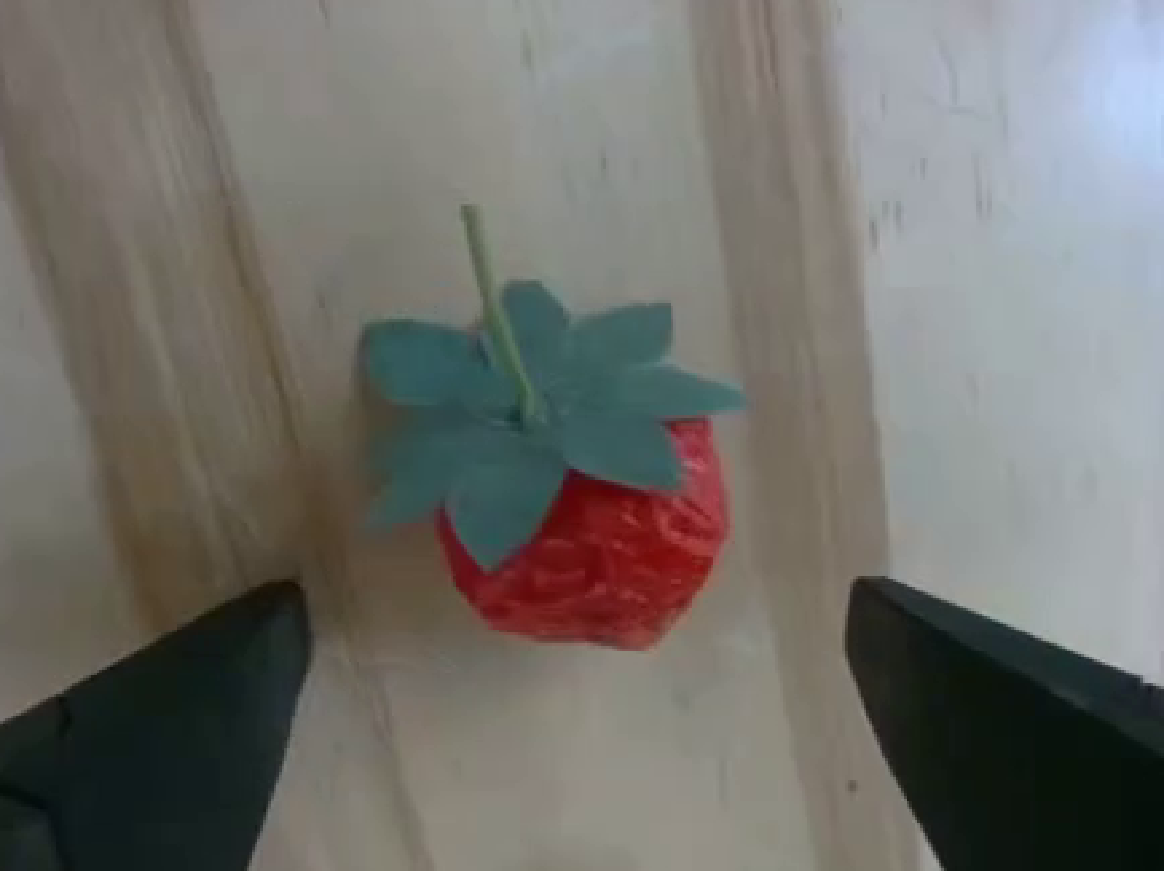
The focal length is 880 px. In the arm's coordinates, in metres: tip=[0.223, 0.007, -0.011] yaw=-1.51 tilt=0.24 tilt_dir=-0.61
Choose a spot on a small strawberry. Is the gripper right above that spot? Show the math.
Small strawberry: pixel (575, 510)
Going straight down, the gripper lands at: (600, 616)
Offset right in the image ≈ -0.006 m
Offset up in the image ≈ 0.016 m
Image right, in the arm's axes = (cos(yaw), sin(yaw)) = (cos(-1.51), sin(-1.51)) = (0.061, -0.998)
Image up, in the arm's axes = (-sin(yaw), cos(yaw)) = (0.998, 0.061)
Move = offset right · image right + offset up · image up = -0.006 · (0.061, -0.998) + 0.016 · (0.998, 0.061) = (0.016, 0.007) m
Goal = tip + move = (0.223, 0.007) + (0.016, 0.007) = (0.239, 0.014) m
Length of the move = √(0.016² + 0.007²) = 0.017 m
Lined up (within 0.02 m)? 0.017 < 0.02, so yes
